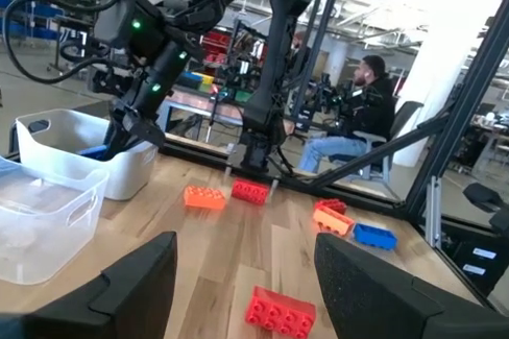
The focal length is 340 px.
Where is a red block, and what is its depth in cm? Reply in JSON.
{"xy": [280, 313], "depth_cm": 32.3}
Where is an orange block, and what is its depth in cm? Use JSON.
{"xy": [203, 197], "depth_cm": 54.6}
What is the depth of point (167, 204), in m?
0.527
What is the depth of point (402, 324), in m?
0.067
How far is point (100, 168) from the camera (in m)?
0.475
